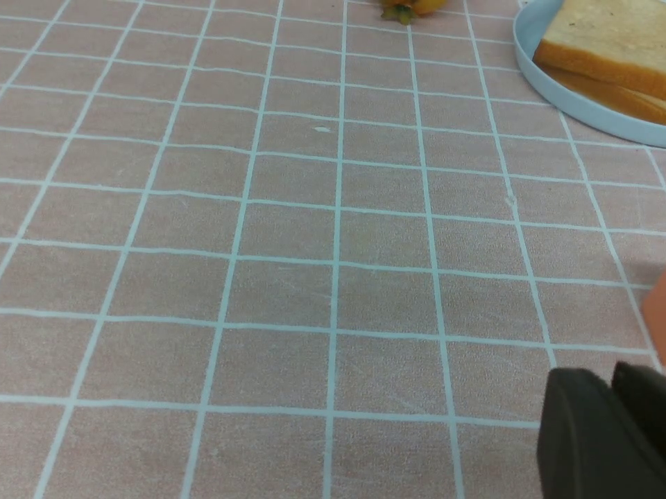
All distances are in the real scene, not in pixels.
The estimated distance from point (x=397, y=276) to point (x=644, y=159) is 21.0 centimetres.
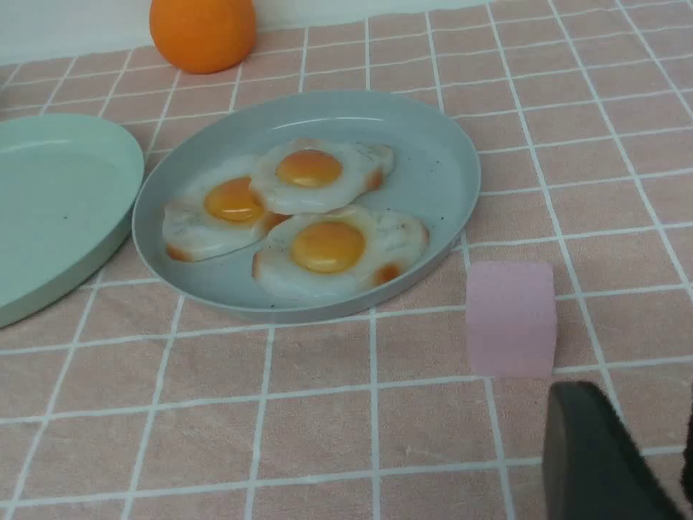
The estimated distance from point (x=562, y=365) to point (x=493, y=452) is 5.2 centimetres.
